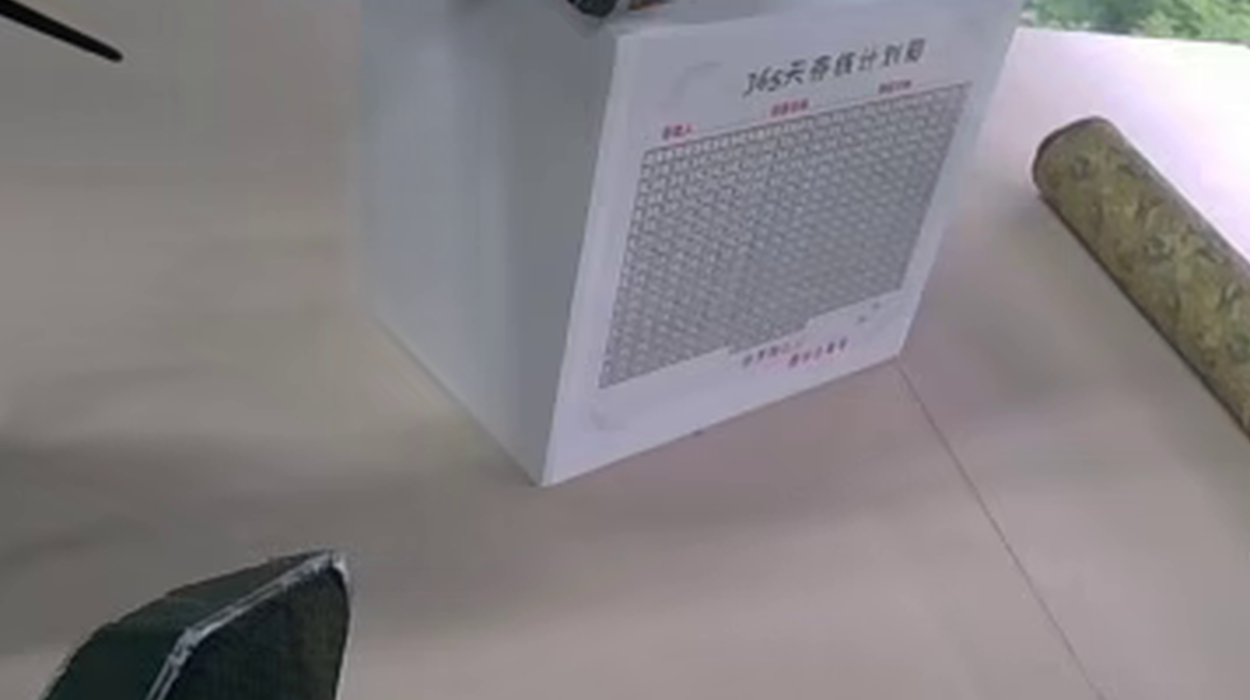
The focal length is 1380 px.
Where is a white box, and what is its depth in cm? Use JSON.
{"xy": [653, 222], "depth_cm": 37.1}
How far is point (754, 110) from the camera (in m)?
0.374
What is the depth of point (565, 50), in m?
0.342
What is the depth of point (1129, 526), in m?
0.447
